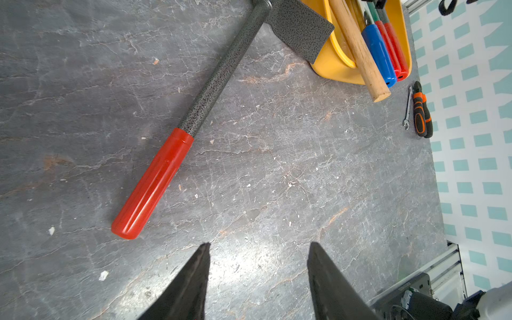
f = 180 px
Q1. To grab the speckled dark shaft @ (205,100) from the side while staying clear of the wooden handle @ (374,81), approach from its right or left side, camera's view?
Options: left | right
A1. left

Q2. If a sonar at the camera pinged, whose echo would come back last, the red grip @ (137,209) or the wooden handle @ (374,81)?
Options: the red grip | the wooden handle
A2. the wooden handle

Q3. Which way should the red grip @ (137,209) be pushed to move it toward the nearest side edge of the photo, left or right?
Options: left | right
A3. left

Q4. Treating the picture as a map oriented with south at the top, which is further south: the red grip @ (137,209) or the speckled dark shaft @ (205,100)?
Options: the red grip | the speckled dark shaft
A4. the speckled dark shaft

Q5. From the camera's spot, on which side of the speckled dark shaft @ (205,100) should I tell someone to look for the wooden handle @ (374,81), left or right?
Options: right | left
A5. right

